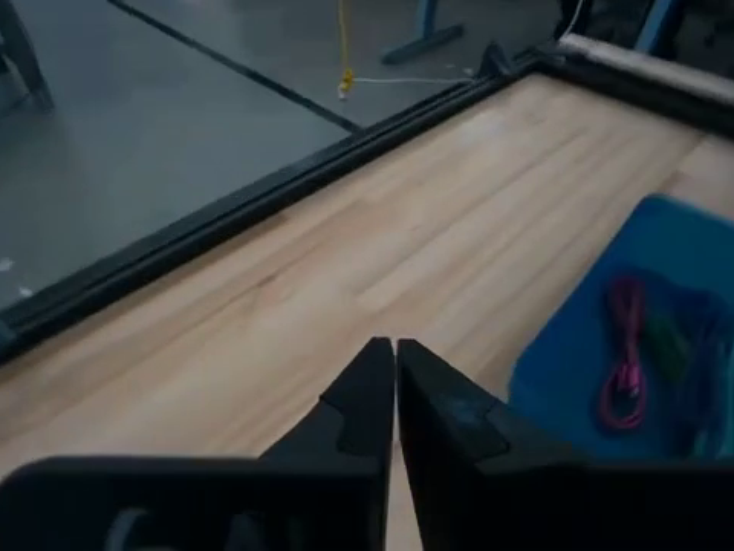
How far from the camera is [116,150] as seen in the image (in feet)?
7.230

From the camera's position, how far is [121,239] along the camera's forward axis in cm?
177.4

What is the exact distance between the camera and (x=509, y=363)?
37.7 cm

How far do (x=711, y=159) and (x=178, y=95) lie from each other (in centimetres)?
257.1

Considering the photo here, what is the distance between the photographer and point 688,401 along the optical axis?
1.086 ft

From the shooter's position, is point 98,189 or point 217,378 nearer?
point 217,378

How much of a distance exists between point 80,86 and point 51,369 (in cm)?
284.3

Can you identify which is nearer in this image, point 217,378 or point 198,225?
point 217,378

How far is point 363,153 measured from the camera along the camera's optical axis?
55.4 cm

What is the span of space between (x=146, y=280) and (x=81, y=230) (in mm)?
1653

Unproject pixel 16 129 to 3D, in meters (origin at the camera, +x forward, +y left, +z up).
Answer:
(2.312, 1.680, 0.699)

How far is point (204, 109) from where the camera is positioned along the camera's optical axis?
97.87 inches

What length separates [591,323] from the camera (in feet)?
1.319

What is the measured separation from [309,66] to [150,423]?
2.857m

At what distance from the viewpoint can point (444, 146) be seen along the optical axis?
592 mm

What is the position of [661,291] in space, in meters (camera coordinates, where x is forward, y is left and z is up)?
(0.420, -0.248, -0.014)
